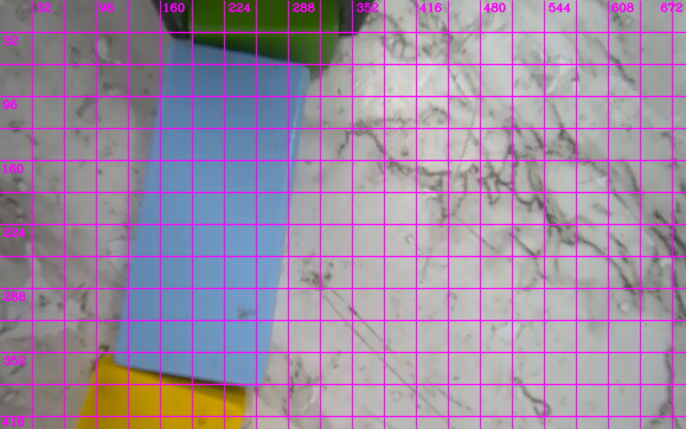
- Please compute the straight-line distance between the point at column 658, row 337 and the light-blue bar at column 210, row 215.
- 0.109 m.
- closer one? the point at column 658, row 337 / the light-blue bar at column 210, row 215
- The light-blue bar at column 210, row 215.
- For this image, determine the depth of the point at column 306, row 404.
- 0.092 m.
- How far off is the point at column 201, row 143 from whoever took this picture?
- 0.080 m.
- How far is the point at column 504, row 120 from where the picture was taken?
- 0.111 m.
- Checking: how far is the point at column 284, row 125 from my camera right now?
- 0.084 m.
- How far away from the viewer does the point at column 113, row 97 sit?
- 0.092 m.
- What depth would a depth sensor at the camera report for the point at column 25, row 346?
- 0.081 m.
